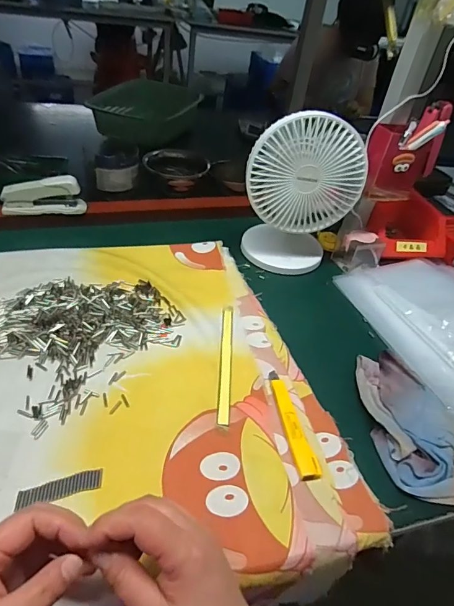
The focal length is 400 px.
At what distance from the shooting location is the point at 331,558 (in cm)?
34.4

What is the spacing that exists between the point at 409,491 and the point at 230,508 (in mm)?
170

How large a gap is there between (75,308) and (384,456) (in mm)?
393

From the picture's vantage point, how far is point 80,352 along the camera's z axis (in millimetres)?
468

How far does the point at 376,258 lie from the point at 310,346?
18.1 centimetres

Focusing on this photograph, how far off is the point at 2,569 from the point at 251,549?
186mm

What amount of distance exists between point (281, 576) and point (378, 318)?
36.6cm

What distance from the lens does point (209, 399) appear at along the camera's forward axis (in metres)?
0.44

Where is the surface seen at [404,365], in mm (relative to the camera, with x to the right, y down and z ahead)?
(217, 76, 494)

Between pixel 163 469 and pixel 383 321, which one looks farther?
pixel 383 321

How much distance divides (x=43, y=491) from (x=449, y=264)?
0.68 meters

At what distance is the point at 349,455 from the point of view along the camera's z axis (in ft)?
1.33

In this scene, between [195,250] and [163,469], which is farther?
[195,250]

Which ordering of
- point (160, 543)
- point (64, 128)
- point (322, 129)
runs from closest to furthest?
1. point (160, 543)
2. point (322, 129)
3. point (64, 128)

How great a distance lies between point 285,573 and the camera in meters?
0.33

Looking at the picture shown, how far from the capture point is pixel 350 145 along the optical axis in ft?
1.75

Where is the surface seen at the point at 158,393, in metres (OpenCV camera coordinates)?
(-0.075, 0.098, 0.441)

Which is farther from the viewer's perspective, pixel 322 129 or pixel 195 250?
pixel 195 250

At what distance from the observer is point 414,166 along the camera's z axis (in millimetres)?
584

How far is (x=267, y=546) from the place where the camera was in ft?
1.11

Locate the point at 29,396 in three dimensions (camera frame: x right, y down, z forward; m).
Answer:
(-0.206, 0.098, 0.419)

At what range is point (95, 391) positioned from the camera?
43.4cm

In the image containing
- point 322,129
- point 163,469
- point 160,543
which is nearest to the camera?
point 160,543
